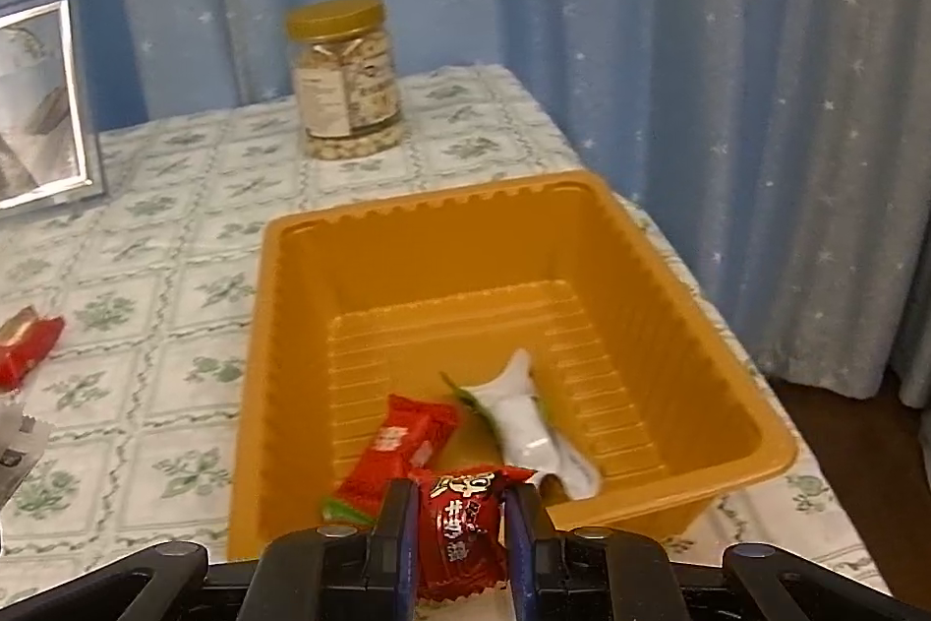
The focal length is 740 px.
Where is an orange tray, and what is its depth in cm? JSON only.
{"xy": [749, 421], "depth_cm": 27.5}
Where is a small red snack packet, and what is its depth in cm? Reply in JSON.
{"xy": [461, 529], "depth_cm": 12.9}
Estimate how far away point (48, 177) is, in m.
0.623
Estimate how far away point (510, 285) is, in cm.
47.5
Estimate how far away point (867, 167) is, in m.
1.129
